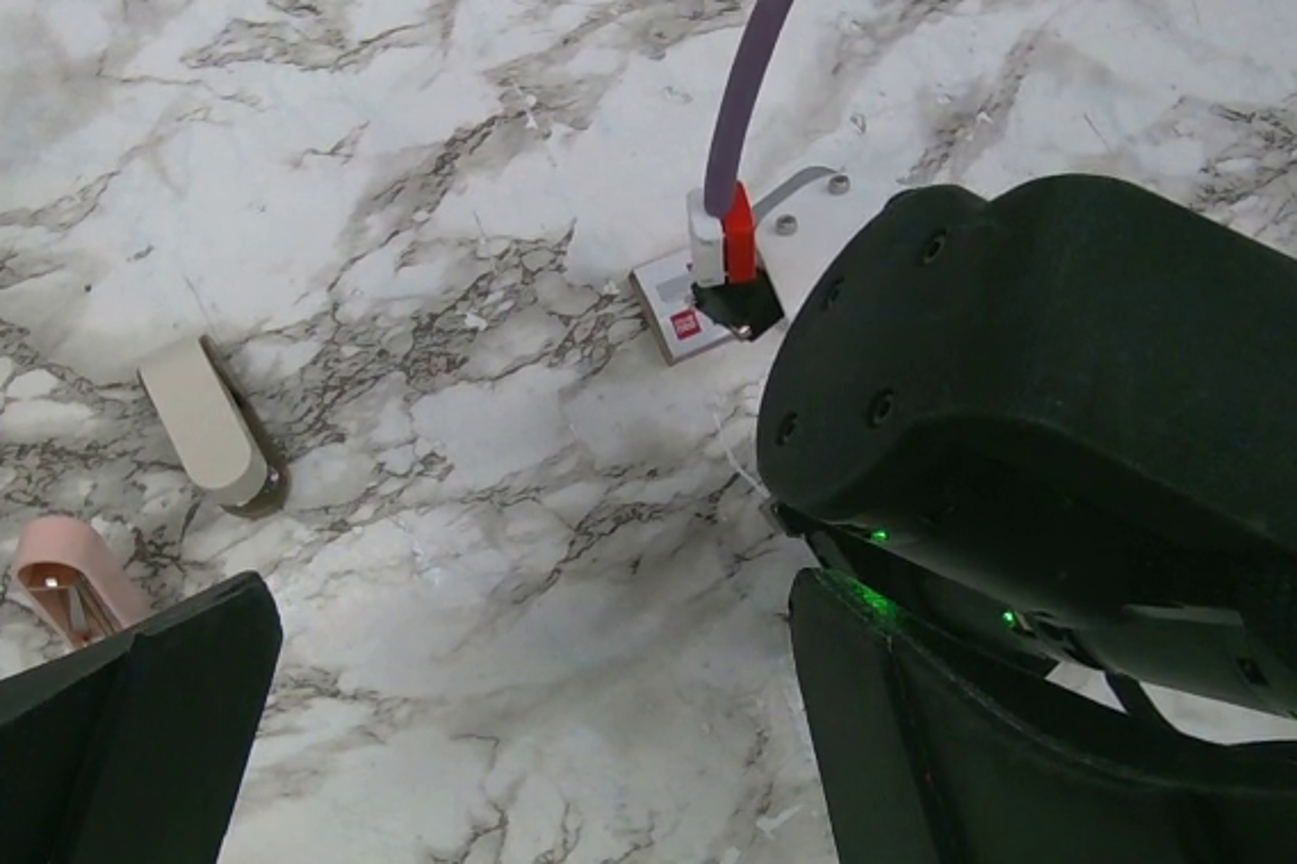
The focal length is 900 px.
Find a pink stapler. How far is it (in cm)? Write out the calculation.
Position in the image: (67, 582)
Opposite edges: (34, 610), (110, 554)
Apparent size = sqrt((110 - 34)^2 + (610 - 554)^2) = 94 px
Physical size ≈ 2.7 cm
Distance from the camera = focal length * physical size / apparent size = 900 * 2.7 / 94 = 25.9 cm
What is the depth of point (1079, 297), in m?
0.110
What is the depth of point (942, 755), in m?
0.092
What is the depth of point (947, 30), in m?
0.386
